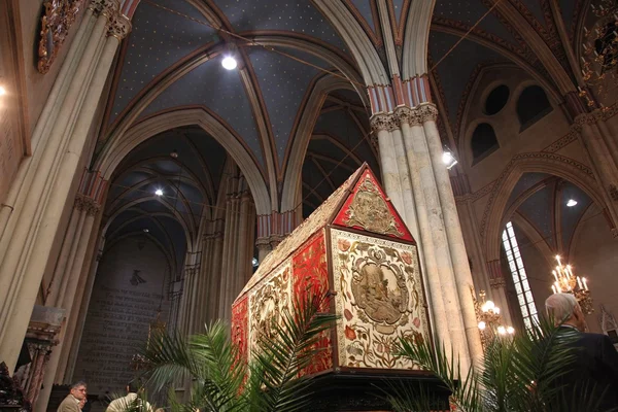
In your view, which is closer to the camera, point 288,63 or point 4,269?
point 4,269

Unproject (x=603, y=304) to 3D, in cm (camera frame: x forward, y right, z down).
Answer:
(1472, 1046, 350)

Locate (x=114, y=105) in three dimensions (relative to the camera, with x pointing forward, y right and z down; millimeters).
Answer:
(10945, -5134, -2655)

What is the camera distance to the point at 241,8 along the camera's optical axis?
1073 cm

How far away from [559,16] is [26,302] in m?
13.5

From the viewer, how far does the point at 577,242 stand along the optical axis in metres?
16.6

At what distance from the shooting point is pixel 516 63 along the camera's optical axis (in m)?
12.4

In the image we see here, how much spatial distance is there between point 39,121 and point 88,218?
754cm

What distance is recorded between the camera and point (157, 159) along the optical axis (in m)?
17.1

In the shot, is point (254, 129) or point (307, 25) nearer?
point (307, 25)

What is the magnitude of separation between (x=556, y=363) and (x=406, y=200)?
555cm

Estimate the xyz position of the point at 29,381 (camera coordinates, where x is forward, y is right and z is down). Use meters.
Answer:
(6.15, -4.16, 2.61)

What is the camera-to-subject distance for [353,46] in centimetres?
916

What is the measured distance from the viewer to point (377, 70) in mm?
8789

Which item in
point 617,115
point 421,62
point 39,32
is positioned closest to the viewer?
point 39,32

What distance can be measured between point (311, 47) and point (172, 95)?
4.43 meters

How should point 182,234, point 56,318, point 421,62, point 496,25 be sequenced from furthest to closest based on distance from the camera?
point 182,234 → point 496,25 → point 421,62 → point 56,318

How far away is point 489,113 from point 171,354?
1480 cm

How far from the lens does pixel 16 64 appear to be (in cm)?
259

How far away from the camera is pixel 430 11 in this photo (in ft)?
29.0

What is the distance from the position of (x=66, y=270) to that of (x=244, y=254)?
490 cm

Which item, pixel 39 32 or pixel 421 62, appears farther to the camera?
pixel 421 62

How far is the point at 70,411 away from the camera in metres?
4.37
